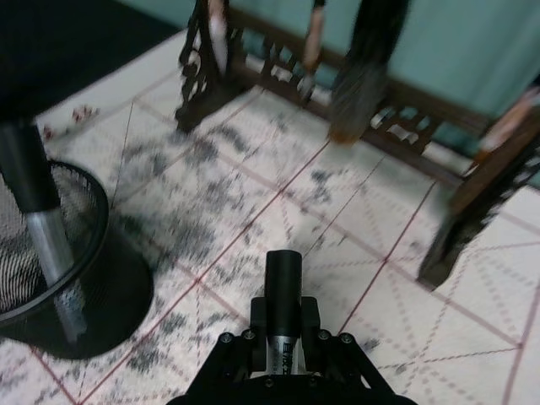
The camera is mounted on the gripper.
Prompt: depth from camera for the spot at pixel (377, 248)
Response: 25.4 cm

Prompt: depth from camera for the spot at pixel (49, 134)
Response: 31.8 cm

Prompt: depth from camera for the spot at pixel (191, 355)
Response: 21.1 cm

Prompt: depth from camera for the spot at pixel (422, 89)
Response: 19.9 cm

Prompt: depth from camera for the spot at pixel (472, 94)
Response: 28.9 cm

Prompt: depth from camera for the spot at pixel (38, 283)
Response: 23.2 cm

